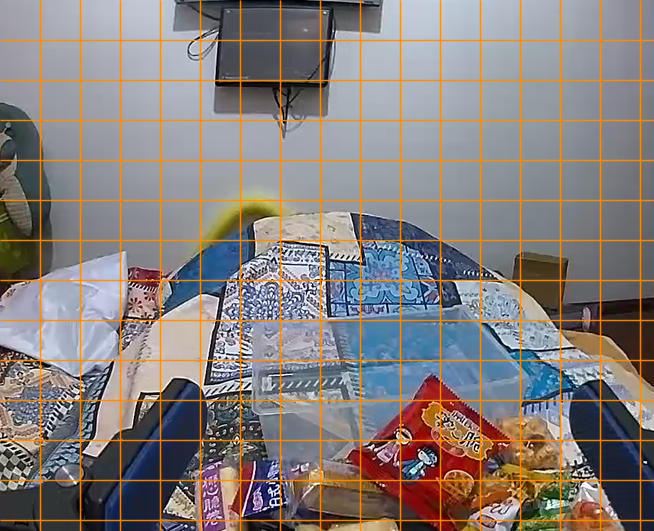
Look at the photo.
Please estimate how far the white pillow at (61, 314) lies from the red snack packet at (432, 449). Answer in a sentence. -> Measured in 3D, the distance from the white pillow at (61, 314) to the red snack packet at (432, 449) is 90.1 centimetres.
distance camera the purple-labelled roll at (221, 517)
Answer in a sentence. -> The camera's distance to the purple-labelled roll at (221, 517) comes out to 29.0 centimetres.
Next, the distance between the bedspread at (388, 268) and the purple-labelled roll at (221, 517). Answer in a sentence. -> The bedspread at (388, 268) and the purple-labelled roll at (221, 517) are 55.3 centimetres apart.
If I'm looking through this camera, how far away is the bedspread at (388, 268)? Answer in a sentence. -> In this image, the depth of the bedspread at (388, 268) is roughly 77.2 centimetres.
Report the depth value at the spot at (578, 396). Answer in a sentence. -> The spot at (578, 396) sits 9.7 centimetres from the camera.
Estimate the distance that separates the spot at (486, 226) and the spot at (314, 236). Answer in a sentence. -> The direct distance between the spot at (486, 226) and the spot at (314, 236) works out to 111.8 centimetres.
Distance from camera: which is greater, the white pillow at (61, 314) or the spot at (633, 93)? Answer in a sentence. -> In this photo, of the white pillow at (61, 314) and the spot at (633, 93), the more distant one is the spot at (633, 93).
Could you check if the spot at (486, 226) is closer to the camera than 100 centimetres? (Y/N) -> N
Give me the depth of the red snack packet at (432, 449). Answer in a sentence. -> From the viewpoint of this photo, the red snack packet at (432, 449) is 29.6 centimetres away.
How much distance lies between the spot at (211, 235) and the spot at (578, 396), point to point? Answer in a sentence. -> The actual distance between the spot at (211, 235) and the spot at (578, 396) is close to 162.9 centimetres.
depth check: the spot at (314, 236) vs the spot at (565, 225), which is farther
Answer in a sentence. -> Between the spot at (314, 236) and the spot at (565, 225), the greater distance from the camera belongs to the spot at (565, 225).
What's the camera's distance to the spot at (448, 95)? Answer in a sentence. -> The z-distance from the camera to the spot at (448, 95) is 150.0 centimetres.
